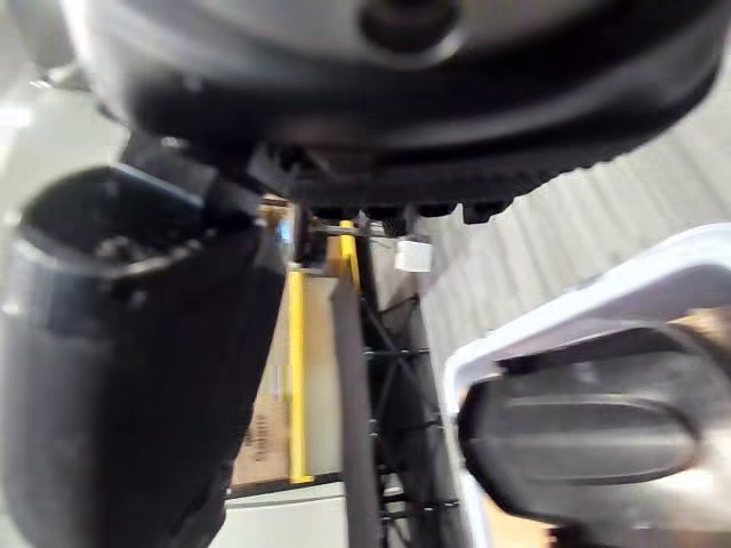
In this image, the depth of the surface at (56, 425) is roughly 4.4 cm.
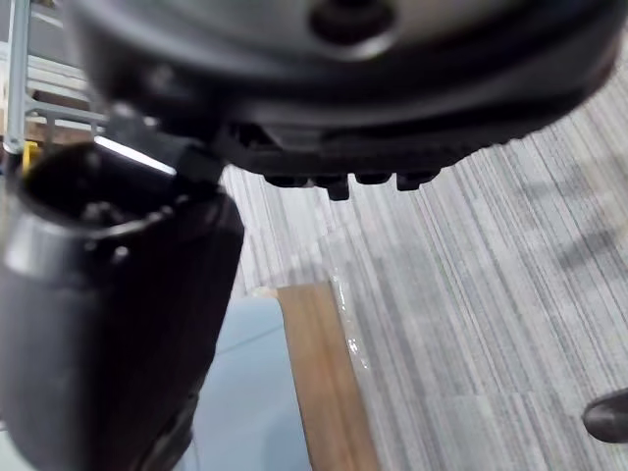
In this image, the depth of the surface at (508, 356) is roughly 62.4 cm.
